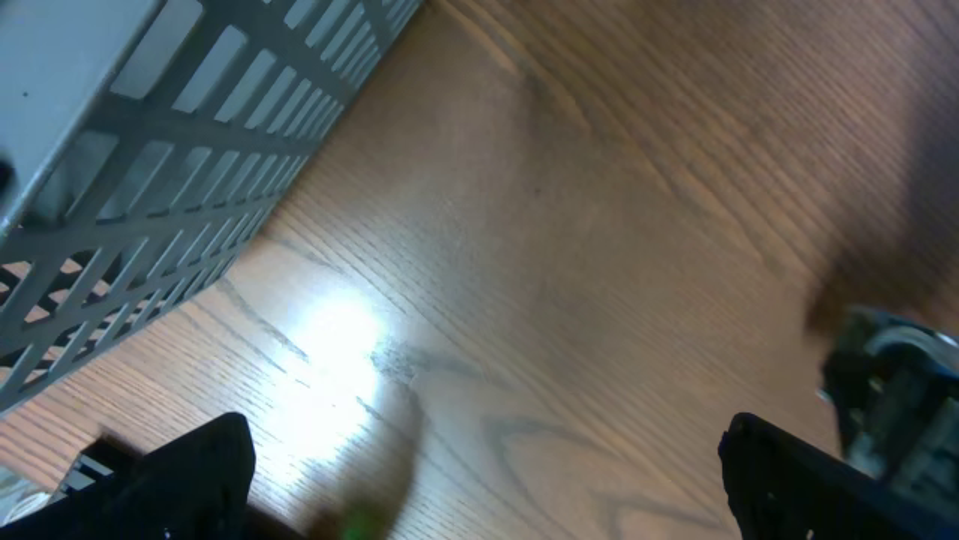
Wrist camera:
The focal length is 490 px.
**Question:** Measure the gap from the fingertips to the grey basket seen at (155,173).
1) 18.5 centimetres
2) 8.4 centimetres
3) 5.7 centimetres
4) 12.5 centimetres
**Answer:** 4

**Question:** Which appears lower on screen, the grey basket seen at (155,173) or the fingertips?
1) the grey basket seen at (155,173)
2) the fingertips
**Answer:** 2

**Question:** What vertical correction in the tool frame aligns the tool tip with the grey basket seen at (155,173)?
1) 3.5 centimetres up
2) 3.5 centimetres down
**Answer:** 1

